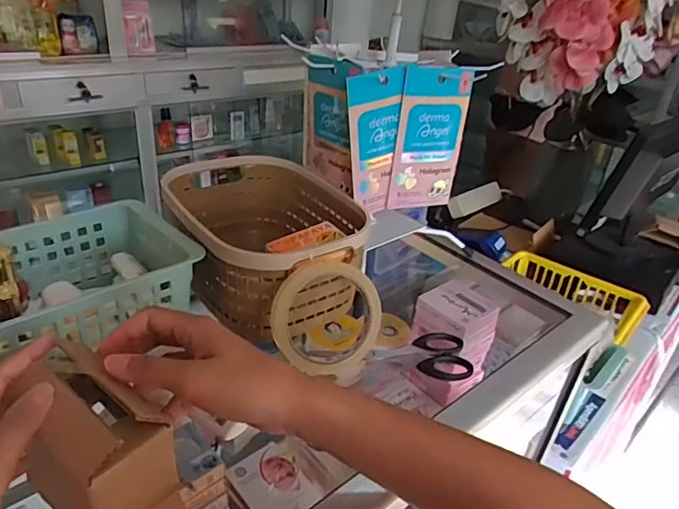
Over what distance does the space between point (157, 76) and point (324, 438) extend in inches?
66.08

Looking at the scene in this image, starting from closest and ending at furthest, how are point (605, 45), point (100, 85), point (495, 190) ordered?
point (605, 45) < point (495, 190) < point (100, 85)

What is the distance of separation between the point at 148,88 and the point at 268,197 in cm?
131.0

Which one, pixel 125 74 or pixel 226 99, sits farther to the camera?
pixel 226 99

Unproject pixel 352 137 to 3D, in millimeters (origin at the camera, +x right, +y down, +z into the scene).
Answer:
(13, -111, 487)

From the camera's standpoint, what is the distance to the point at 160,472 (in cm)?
29.8

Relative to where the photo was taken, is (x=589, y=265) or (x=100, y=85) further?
(x=100, y=85)

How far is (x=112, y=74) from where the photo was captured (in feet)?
5.38

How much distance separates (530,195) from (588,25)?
455 mm

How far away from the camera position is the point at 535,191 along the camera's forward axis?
135.9cm

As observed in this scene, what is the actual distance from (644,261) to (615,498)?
3.405 feet

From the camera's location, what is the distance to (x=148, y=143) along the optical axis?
177.2 cm

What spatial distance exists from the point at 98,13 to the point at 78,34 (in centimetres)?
9.7

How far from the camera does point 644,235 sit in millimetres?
1147

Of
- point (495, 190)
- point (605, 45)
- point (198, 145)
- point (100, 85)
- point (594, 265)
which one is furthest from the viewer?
point (198, 145)

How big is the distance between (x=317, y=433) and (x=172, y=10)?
83.08 inches

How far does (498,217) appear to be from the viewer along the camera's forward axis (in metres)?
1.33

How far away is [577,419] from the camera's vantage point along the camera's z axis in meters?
0.73

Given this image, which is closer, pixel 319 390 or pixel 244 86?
pixel 319 390

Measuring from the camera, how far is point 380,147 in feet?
1.66

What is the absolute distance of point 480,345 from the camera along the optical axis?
65.2 cm

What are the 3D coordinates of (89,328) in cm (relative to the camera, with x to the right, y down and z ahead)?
(-18.9, 5.6, 38.8)

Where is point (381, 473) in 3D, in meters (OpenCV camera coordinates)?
(0.026, 0.135, 0.316)
